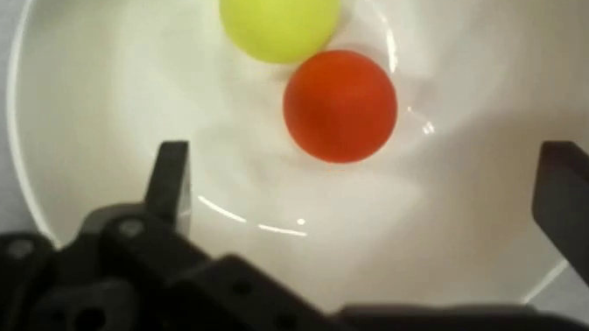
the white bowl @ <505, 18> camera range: 8 inches
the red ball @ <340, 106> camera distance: 8 inches
